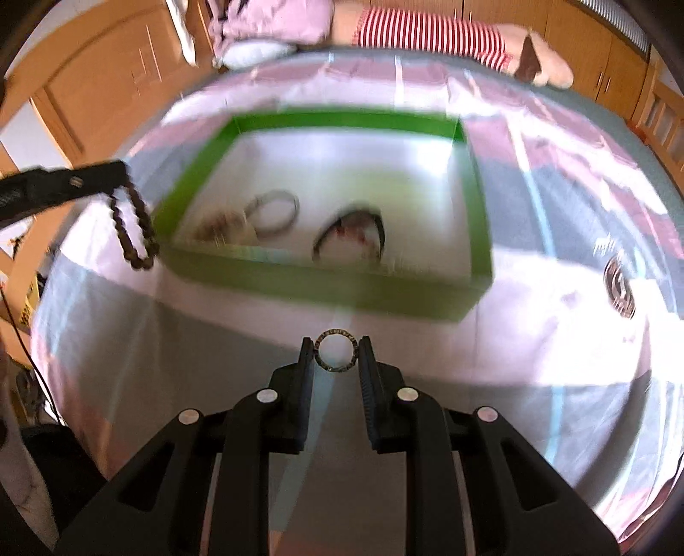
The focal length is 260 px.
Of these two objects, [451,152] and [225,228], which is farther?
[451,152]

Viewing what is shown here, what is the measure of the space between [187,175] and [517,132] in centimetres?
45.2

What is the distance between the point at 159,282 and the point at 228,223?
0.356ft

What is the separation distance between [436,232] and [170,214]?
26.0 centimetres

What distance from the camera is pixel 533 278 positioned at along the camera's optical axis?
20.5cm

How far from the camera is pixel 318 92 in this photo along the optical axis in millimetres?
423

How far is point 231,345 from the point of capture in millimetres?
207

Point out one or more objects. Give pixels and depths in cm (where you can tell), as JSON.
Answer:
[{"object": "green box", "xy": [325, 286], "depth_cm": 18.0}, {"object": "small ring", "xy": [335, 354]}, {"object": "dark band", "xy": [350, 234]}, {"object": "grey bangle", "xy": [275, 210]}]

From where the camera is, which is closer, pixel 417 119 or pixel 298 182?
pixel 417 119

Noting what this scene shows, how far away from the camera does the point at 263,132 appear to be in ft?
0.95

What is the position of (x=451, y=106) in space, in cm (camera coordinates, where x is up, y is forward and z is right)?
(30.5, 36.1, 20.1)

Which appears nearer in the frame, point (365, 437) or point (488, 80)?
point (365, 437)

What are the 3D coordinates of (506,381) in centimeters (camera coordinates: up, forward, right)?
(-8.2, 16.9, 13.6)

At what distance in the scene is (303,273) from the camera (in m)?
0.17

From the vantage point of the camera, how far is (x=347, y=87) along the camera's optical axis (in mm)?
428

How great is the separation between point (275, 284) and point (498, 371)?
19.1cm

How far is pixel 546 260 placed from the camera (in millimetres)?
212

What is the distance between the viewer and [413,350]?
0.628 feet
